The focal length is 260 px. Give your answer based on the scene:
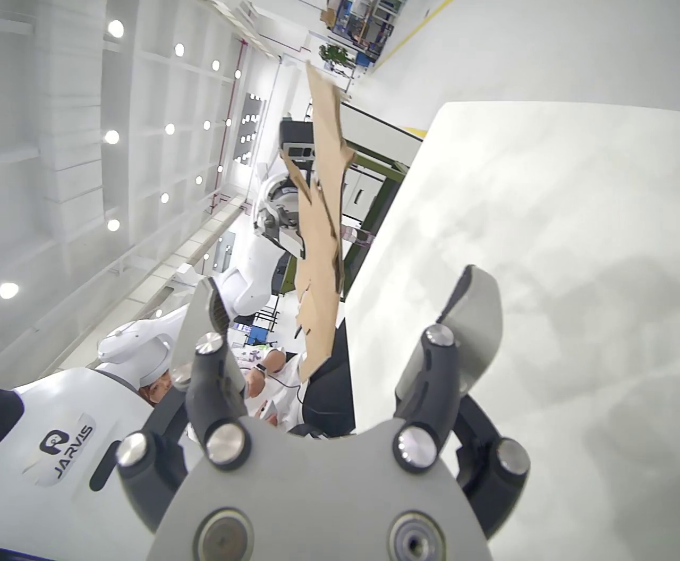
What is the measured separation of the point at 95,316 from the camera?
4.482 metres

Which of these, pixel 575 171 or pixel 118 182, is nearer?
pixel 575 171

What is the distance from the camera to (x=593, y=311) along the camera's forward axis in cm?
17.9

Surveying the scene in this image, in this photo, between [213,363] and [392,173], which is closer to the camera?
[213,363]

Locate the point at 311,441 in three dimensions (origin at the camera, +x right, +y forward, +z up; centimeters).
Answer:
(-0.5, 5.8, -4.1)

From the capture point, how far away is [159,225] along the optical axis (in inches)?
221.11

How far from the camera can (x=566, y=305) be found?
0.658 ft

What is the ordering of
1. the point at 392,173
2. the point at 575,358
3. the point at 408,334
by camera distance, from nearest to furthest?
1. the point at 575,358
2. the point at 408,334
3. the point at 392,173

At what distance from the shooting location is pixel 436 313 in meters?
0.365

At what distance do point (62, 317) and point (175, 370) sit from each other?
5.775 m

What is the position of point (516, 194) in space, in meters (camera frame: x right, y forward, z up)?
(0.214, 0.284, 0.085)

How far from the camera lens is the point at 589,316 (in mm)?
181

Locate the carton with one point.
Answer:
(320, 234)

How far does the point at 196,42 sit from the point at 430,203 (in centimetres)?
657.7

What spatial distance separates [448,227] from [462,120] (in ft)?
0.701

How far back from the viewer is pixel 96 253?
427.1 cm

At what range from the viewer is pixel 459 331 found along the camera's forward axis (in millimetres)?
78

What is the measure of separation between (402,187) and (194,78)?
6.446 meters
